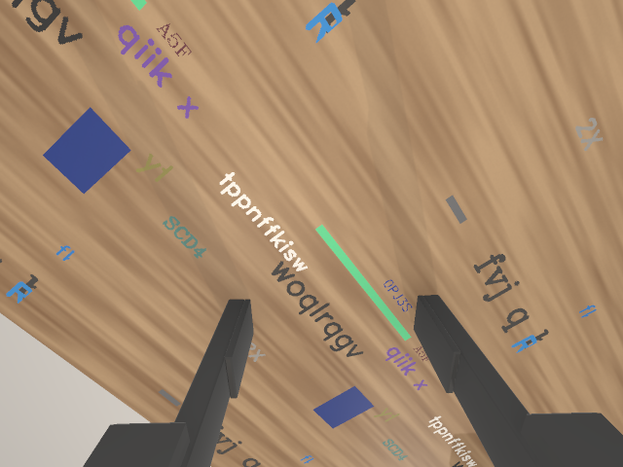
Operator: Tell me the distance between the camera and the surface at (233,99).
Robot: Estimated at 9.8 centimetres.
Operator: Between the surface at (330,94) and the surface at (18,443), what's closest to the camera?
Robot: The surface at (330,94) is closer to the camera.
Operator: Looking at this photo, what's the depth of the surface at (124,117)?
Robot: 10.0 centimetres or so.
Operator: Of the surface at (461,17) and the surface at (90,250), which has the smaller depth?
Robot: Pretty sure it's the surface at (461,17).
